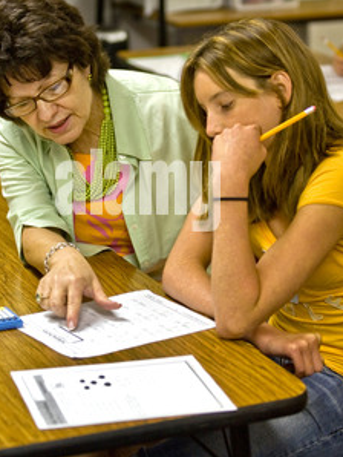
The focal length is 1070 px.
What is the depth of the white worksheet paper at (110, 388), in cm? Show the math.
Edges: (23, 402), (217, 384)
Real span: about 26.3 cm
Span in the image = sqrt((217 - 23)^2 + (402 - 384)^2) = 195 px
Distance from the camera = focal length * real span / span in the image = 1070 * 26.3 / 195 = 144.3 cm
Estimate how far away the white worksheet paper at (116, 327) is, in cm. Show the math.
Edges: (20, 330), (213, 323)
Real span: about 30.2 cm
Span in the image = sqrt((213 - 20)^2 + (330 - 323)^2) = 193 px
Distance from the camera = focal length * real span / span in the image = 1070 * 30.2 / 193 = 167.4 cm
